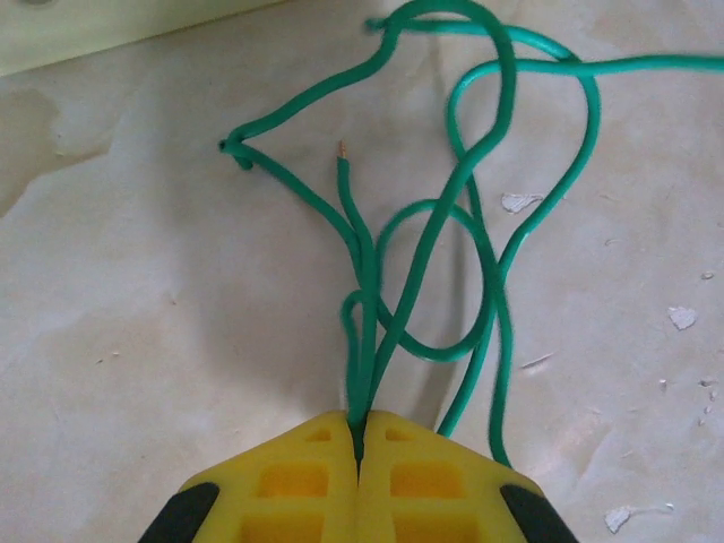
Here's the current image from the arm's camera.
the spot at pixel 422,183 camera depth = 117 mm
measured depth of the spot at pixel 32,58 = 107 mm
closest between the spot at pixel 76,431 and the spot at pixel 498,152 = the spot at pixel 76,431
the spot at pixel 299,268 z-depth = 107 mm
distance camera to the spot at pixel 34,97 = 106 mm
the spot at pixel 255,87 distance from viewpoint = 116 mm
